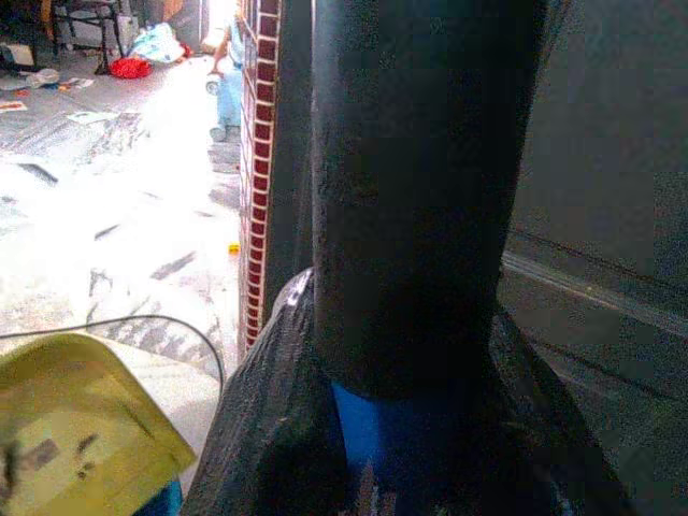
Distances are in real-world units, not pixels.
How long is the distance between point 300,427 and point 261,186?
0.384m

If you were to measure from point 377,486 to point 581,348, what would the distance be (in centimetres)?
43.6

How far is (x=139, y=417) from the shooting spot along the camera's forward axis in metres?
0.587

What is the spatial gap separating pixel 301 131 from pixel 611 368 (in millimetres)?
373

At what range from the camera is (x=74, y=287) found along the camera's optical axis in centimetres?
113.8

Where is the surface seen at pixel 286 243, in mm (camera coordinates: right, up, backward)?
(-60, 7, -466)

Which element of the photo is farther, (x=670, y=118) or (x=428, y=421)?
(x=670, y=118)

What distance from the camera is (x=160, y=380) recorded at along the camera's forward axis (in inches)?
37.37

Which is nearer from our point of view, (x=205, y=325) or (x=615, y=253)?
(x=615, y=253)

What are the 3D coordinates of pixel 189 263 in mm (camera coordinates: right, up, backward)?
(-441, -40, -1264)

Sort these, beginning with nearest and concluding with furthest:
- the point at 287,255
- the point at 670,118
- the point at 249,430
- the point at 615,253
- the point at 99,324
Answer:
the point at 249,430
the point at 670,118
the point at 615,253
the point at 287,255
the point at 99,324

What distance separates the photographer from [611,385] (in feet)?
1.427

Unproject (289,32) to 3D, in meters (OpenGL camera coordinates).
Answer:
(-0.042, 0.172, -0.348)

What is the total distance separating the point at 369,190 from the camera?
55 mm

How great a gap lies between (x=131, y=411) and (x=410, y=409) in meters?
0.629

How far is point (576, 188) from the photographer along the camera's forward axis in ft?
1.194

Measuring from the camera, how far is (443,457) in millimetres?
64

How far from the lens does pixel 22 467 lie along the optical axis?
522mm

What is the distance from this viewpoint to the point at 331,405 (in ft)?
0.202

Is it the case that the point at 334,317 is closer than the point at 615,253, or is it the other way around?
the point at 334,317

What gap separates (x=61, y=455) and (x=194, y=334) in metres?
0.517

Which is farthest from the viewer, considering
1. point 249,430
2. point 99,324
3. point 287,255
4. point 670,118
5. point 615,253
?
point 99,324

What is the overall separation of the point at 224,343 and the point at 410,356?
1.046 m
